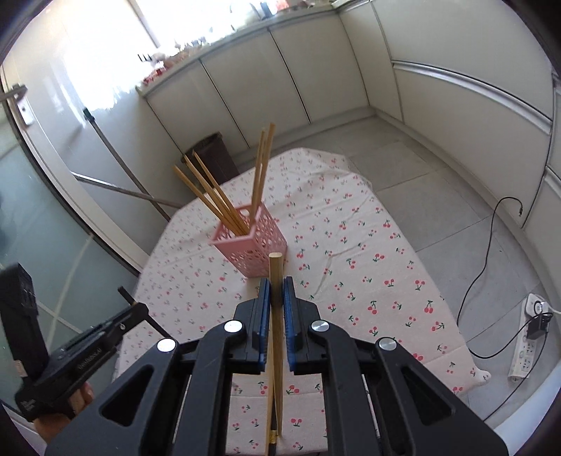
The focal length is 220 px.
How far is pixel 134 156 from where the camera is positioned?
2.647 ft

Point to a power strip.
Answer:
[528, 343]

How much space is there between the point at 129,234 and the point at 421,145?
4.326ft

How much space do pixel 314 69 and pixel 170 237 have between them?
111.1 centimetres

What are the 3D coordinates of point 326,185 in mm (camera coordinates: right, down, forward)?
(107, -99, 448)

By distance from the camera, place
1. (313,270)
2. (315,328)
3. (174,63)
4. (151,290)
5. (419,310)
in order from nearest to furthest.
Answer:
(315,328) < (419,310) < (313,270) < (151,290) < (174,63)

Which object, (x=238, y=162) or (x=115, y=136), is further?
(x=238, y=162)

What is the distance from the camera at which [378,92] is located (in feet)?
2.915

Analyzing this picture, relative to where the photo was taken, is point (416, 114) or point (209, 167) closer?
point (416, 114)

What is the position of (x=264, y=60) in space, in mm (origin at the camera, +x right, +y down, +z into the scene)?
(-63, -916, 885)

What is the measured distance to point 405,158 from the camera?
30.94 inches

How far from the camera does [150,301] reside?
43.2 cm

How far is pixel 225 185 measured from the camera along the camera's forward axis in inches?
24.51

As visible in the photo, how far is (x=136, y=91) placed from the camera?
0.851 m

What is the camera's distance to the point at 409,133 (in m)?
0.856

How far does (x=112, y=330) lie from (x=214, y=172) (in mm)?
1032

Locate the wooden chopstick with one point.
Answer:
(275, 298)

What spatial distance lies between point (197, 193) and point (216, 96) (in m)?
1.003

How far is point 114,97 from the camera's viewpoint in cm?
68.5
